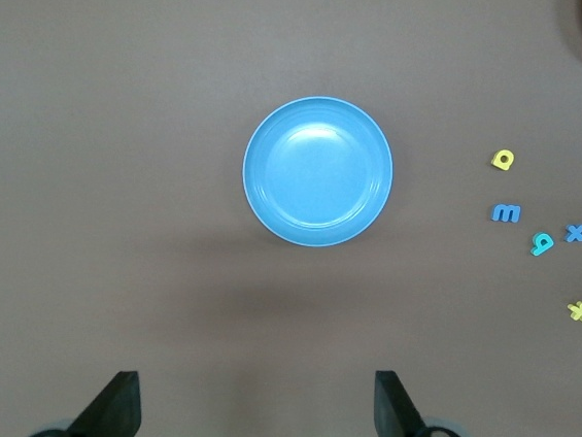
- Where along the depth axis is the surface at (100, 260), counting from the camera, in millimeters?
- around 568 millimeters
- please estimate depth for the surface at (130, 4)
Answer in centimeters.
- around 50.8 centimeters
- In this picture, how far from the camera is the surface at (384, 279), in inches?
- around 22.8 inches
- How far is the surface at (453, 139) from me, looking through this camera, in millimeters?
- around 545 millimeters
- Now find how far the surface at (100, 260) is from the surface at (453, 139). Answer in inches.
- around 20.6 inches
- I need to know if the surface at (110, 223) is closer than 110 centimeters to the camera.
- yes
